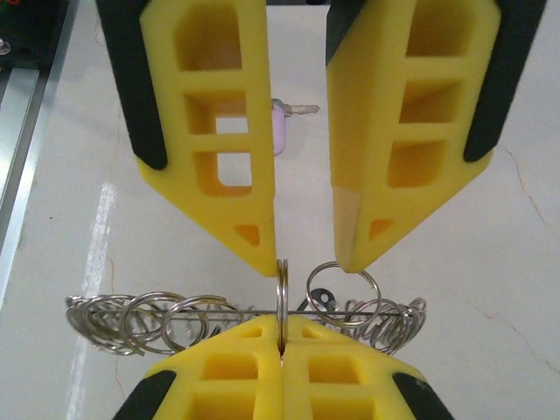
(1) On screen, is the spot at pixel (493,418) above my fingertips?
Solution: No.
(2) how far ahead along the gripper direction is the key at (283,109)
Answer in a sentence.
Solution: That'd be 243 millimeters.
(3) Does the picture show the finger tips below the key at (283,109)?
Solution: Yes.
